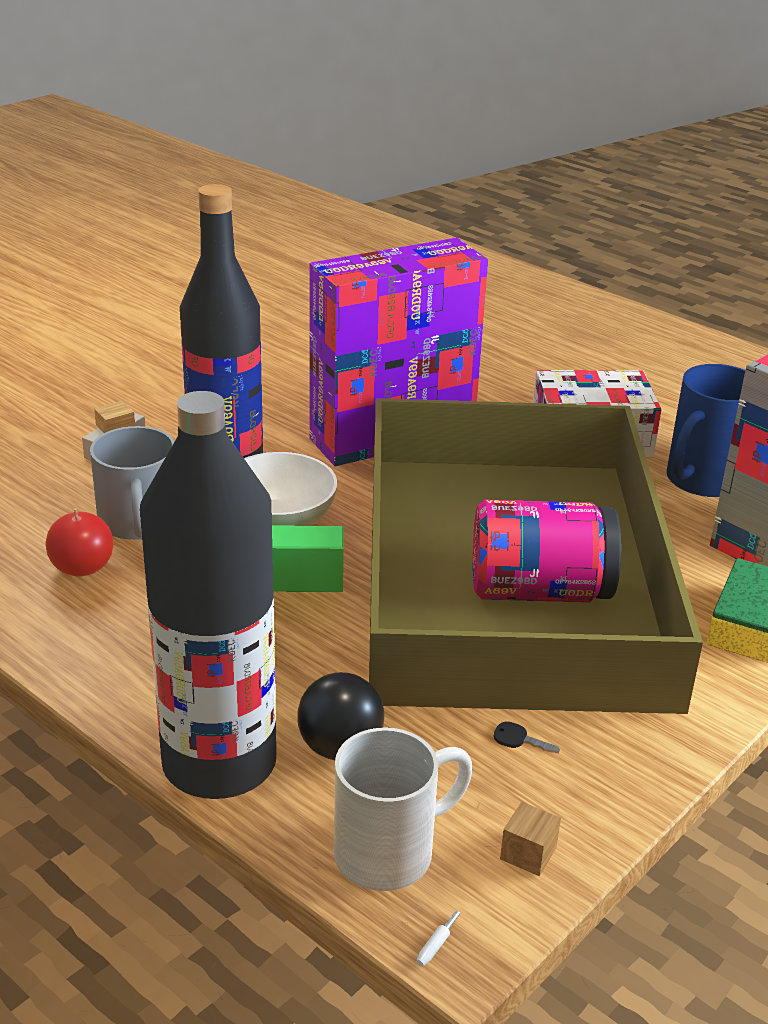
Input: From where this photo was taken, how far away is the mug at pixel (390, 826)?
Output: 34 inches
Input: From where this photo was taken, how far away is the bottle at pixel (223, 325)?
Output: 48 inches
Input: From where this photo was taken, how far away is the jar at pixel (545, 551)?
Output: 44 inches
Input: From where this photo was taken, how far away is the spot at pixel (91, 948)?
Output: 74 inches
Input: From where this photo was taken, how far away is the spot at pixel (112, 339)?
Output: 63 inches
